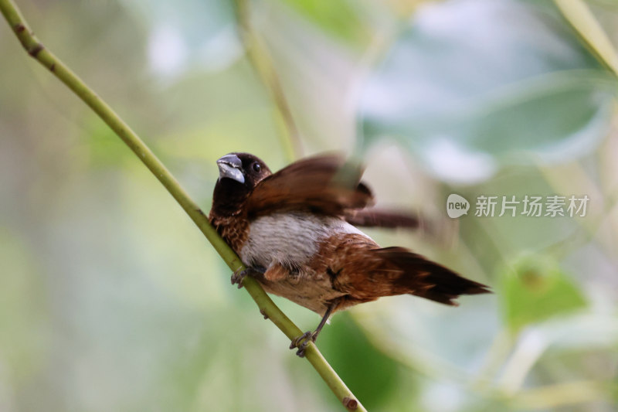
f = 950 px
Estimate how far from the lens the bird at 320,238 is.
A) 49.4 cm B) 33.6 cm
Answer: B)
